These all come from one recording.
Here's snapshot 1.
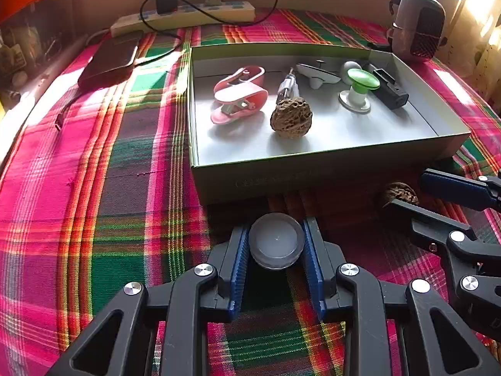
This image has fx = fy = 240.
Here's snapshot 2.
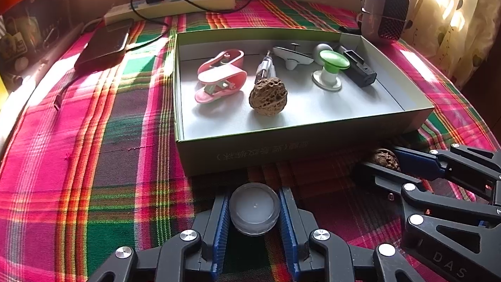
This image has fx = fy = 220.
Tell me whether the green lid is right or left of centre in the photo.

right

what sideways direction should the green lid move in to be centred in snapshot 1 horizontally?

left

